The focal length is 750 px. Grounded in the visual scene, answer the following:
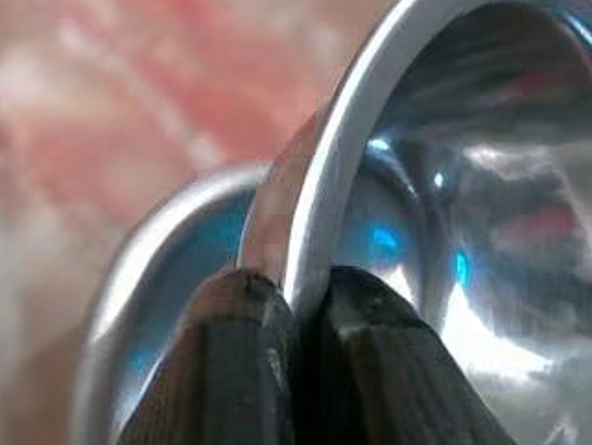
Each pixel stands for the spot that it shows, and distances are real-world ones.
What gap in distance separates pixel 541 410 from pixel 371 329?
0.359 feet

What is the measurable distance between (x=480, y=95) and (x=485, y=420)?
99 millimetres

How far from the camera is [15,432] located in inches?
6.18

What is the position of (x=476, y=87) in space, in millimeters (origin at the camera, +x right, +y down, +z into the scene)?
(36, -27, 156)

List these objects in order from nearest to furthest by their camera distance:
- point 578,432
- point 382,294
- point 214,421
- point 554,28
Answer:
1. point 214,421
2. point 382,294
3. point 554,28
4. point 578,432

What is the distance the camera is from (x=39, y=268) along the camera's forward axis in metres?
0.185

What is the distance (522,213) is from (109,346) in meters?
0.097

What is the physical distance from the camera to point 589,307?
175 mm

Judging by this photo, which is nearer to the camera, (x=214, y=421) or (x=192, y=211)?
(x=214, y=421)

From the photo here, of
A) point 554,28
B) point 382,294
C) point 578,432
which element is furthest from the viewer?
point 578,432

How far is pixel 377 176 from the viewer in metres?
0.165

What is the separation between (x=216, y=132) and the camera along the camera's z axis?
262mm

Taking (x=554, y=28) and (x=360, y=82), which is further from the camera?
(x=554, y=28)

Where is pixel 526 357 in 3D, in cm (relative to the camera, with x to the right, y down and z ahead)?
(5.3, 3.1, 17.6)

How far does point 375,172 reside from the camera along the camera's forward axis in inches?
6.48

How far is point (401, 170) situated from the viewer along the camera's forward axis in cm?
16.8

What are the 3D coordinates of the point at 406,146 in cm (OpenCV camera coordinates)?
(2.4, -1.6, 16.5)

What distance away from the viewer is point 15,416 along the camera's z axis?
159 mm

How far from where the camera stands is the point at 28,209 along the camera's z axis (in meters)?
0.193

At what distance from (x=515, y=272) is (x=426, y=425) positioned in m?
0.118

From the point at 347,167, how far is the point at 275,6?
264 millimetres

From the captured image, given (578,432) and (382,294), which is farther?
(578,432)
